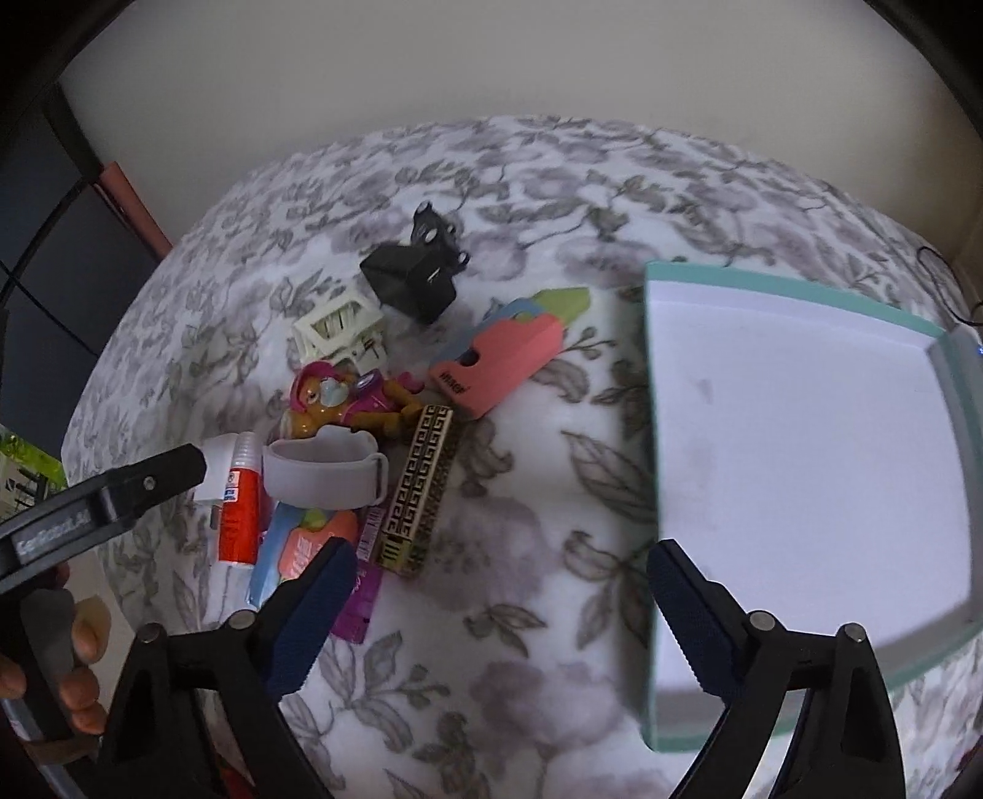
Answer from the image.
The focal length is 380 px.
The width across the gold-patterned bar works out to 2.1 cm.
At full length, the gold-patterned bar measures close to 7.8 cm.
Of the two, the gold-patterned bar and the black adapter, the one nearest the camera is the gold-patterned bar.
